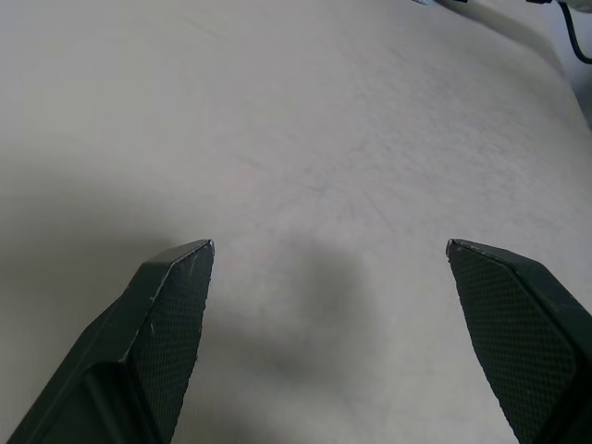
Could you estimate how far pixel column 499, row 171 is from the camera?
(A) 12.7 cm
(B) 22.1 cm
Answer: B
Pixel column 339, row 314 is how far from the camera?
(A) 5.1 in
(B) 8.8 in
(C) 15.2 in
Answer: A
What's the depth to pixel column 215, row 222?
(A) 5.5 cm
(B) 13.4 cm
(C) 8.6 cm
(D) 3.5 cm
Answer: B
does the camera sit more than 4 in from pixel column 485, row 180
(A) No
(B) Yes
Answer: B
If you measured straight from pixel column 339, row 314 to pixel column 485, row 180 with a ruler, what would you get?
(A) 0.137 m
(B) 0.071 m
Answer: A
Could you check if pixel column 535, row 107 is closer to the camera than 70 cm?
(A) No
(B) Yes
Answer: B
